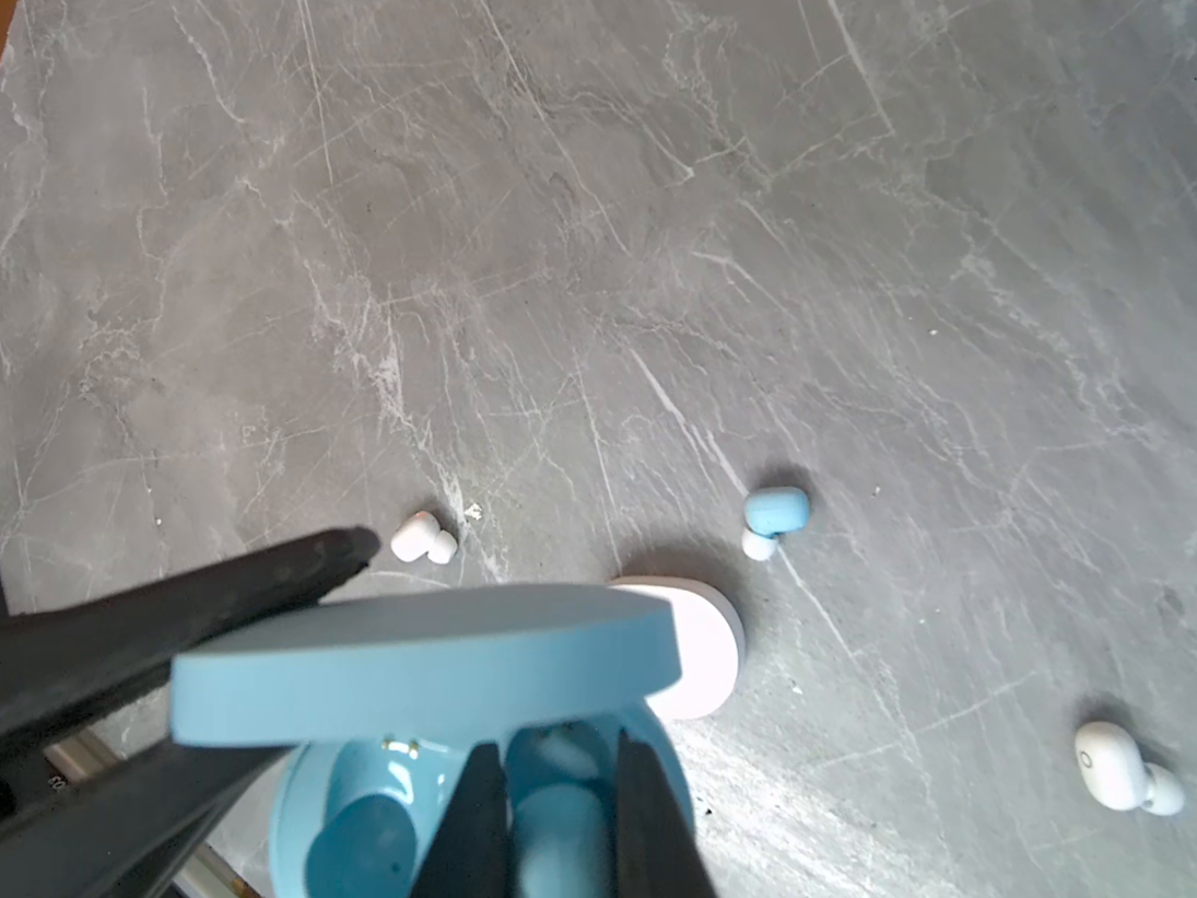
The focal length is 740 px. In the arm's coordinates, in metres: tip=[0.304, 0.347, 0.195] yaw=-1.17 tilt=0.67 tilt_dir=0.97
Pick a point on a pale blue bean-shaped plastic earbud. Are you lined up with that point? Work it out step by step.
Pale blue bean-shaped plastic earbud: at (559, 873)
Where the gripper would land, going straight down: (767, 566)
Gap right in the picture ≈ 0.007 m, ignoring height (the point only appears left of the landing spot because of the viewpoint)
Gap up in the picture ≈ 0.001 m
Picture right, in the arm's axes = (cos(yaw), sin(yaw)) = (cos(-1.17), sin(-1.17)) = (0.390, -0.921)
Picture up, in the arm's axes = (-sin(yaw), cos(yaw)) = (0.921, 0.390)
Move = gap right × picture right + gap up × picture up = 0.007 × (0.390, -0.921) + 0.001 × (0.921, 0.390) = (0.004, -0.006) m
New position = tip + move = (0.304, 0.347) + (0.004, -0.006) = (0.308, 0.341) m
Distance to move = √(0.004² + (-0.006)²) = 0.007 m
Lined up (within 0.02 m)? 0.007 < 0.02, so yes
